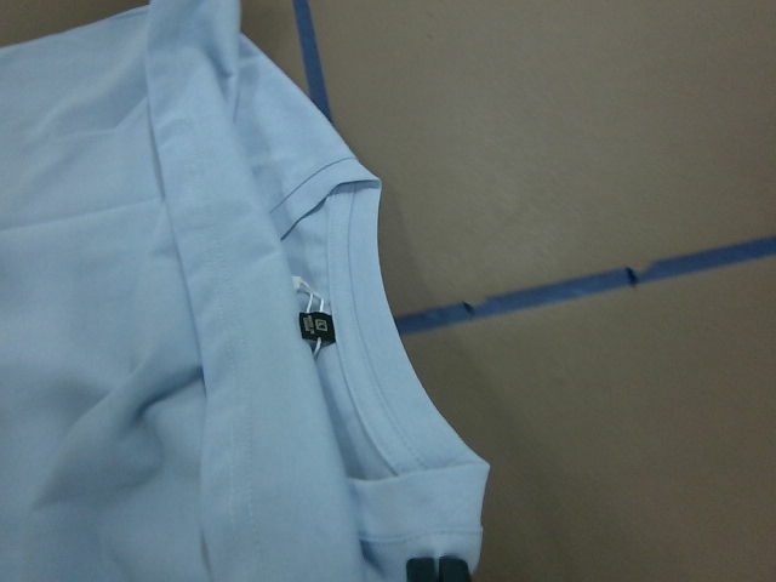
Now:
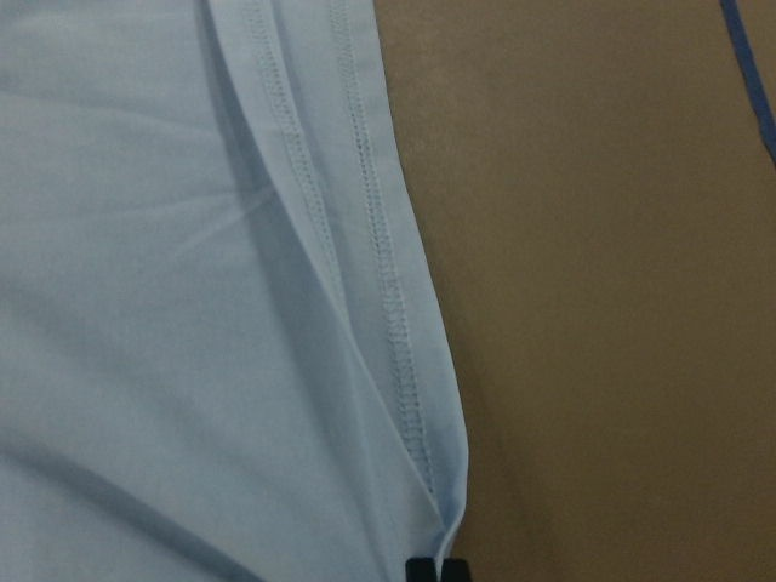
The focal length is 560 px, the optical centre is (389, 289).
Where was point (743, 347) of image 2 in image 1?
out of view
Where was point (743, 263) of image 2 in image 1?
out of view
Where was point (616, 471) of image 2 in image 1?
out of view
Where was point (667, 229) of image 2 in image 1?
out of view
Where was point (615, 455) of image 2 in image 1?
out of view
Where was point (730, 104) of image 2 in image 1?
out of view
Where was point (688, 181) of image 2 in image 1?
out of view
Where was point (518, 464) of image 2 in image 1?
out of view
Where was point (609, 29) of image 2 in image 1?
out of view
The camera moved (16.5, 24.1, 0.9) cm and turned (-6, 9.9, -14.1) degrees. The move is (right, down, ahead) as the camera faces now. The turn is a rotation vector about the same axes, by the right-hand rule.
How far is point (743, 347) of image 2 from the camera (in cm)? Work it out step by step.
Same point in image 1: out of view, so can't triangulate
Estimated depth ≈ 21.5 cm
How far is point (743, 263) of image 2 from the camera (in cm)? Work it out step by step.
Same point in image 1: out of view, so can't triangulate
Estimated depth ≈ 22.8 cm
